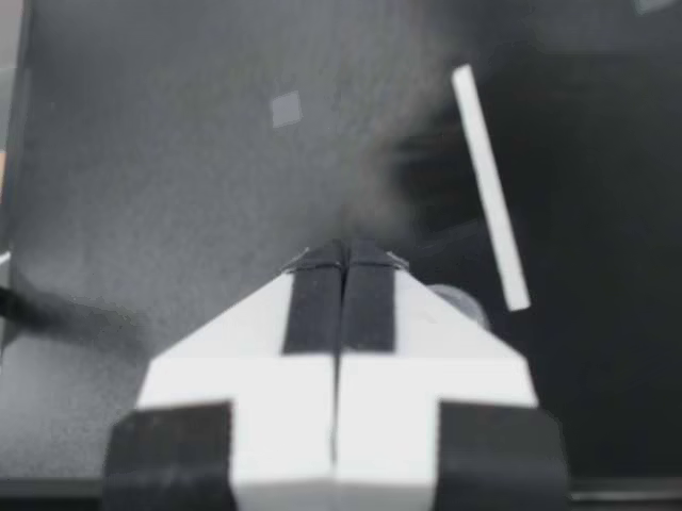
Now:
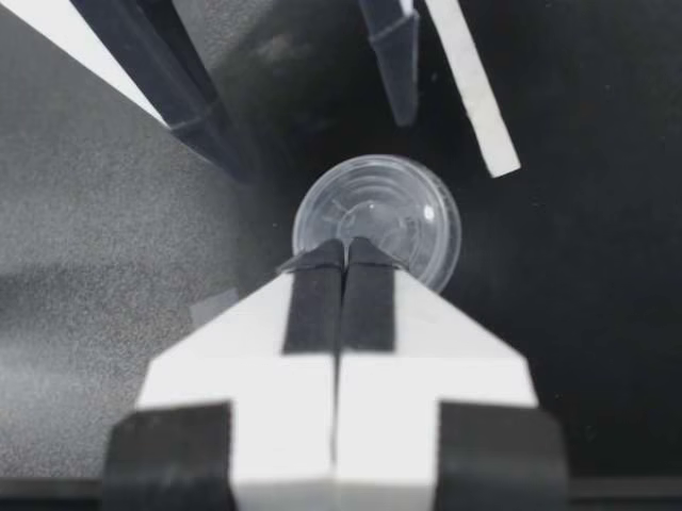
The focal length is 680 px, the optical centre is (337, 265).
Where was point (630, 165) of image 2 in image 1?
[593, 311]
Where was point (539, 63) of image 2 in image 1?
[547, 238]
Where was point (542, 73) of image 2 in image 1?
[548, 245]
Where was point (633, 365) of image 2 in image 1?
[580, 433]
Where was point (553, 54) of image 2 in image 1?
[556, 234]
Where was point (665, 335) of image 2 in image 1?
[601, 417]
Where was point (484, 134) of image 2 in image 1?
[507, 276]
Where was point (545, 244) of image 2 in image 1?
[536, 350]
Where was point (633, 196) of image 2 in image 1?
[593, 330]
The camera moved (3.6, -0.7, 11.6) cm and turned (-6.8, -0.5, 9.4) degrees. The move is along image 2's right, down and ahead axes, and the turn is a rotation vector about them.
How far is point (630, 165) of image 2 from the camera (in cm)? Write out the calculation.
Match in image 1: (593, 311)
Lens distortion: small
Corrected for the turn = (593, 311) rotated by (6.8, 0.5, -9.4) degrees = (598, 187)
Parallax in x = 598 - 630 = -32 px
Pixels from centre = 598 - 337 = 261 px
Depth = (focal length * move right - pixels from centre * move ahead) / parallax = (680 * 3.6 - 261 * 11.6) / (-32) = (2448 - 3027.6) / (-32) = -579.6 / (-32) = 18.1 cm
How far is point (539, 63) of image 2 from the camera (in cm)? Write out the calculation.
Match in image 1: (547, 238)
Lens distortion: small
Corrected for the turn = (547, 238) rotated by (6.8, 0.5, -9.4) degrees = (543, 121)
Parallax in y = 121 - 63 = 58 px
Pixels from centre = 121 - 265 = -144 px
Depth = (focal length * move down - pixels from centre * move ahead) / parallax = (680 * (-0.7) - (-144) * 11.6) / 58 = (-476 - (-1670.4)) / 58 = 1194.4 / 58 = 20.6 cm
